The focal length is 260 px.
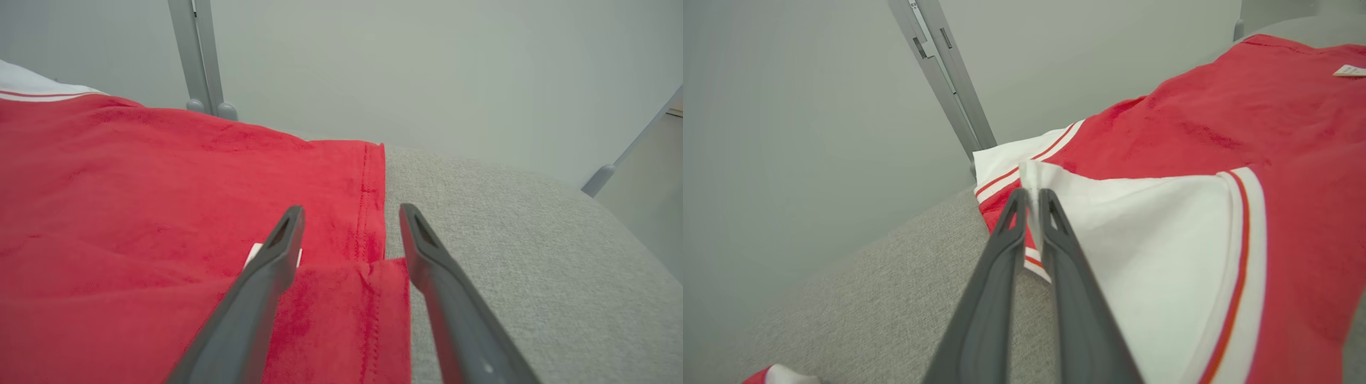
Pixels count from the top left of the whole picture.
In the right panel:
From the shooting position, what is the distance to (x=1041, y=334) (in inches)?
5.40

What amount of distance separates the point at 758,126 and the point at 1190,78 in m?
0.62

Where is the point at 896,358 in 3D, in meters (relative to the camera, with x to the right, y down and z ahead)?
(-0.075, 0.104, 0.150)

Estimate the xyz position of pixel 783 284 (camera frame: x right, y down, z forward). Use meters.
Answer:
(-0.489, 0.206, 0.509)

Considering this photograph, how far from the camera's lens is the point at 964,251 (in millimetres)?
203

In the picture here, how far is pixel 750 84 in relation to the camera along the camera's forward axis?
14.52 inches

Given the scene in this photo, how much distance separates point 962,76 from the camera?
20.17 inches

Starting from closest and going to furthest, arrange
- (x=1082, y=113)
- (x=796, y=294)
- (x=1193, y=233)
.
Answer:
1. (x=1193, y=233)
2. (x=796, y=294)
3. (x=1082, y=113)

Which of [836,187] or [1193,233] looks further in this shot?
[836,187]

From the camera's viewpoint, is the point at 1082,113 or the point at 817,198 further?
the point at 1082,113

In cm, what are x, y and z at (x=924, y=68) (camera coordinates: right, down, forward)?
(-18.3, -21.1, 47.5)

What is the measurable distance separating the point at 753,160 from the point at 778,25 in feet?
0.71

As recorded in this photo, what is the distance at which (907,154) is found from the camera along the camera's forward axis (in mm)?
522

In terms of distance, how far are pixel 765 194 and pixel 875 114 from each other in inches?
9.16

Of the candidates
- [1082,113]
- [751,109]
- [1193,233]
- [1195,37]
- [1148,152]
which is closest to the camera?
[1193,233]

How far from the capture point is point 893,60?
1.464 ft

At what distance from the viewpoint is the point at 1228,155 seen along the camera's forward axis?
0.603ft

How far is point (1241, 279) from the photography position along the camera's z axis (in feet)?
0.37

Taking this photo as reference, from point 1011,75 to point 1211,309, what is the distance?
1.785ft

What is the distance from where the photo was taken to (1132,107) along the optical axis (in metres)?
0.27

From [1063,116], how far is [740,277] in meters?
0.75

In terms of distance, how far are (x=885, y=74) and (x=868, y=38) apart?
5.8 cm

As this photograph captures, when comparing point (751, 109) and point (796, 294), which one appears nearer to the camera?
point (796, 294)
